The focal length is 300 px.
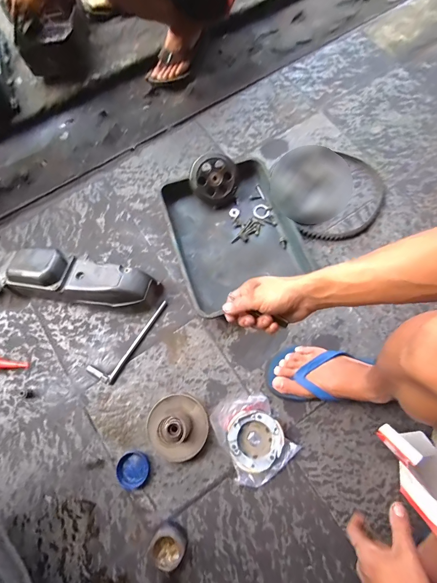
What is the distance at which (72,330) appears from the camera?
0.674m

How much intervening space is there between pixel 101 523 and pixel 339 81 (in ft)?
3.915

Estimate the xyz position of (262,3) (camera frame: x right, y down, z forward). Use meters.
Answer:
(0.148, -0.978, 1.030)

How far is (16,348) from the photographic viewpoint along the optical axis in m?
0.662

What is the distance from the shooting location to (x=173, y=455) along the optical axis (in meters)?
0.571

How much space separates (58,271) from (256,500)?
1.958 feet

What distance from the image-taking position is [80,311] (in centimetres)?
68.3

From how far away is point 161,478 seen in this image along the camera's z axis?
58.4 centimetres

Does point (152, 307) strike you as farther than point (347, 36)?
No

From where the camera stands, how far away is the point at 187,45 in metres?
0.935

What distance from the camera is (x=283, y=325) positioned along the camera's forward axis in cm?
46.6

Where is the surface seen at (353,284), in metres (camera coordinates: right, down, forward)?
(0.179, -0.009, 0.402)

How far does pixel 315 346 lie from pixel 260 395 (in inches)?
6.05

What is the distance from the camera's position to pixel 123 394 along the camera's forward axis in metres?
0.633

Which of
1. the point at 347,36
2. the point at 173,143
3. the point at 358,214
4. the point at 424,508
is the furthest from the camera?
the point at 347,36

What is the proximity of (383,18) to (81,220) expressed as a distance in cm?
110.0

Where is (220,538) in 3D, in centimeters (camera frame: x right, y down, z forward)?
(0.3, 44.9, 55.2)

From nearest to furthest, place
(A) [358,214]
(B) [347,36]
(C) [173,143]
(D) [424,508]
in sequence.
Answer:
(D) [424,508] → (A) [358,214] → (C) [173,143] → (B) [347,36]

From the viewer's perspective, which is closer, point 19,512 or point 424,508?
point 424,508

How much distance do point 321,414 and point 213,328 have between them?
0.282 m

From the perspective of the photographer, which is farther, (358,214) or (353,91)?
(353,91)

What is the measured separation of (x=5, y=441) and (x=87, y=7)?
1276mm

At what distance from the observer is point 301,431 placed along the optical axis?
0.603m
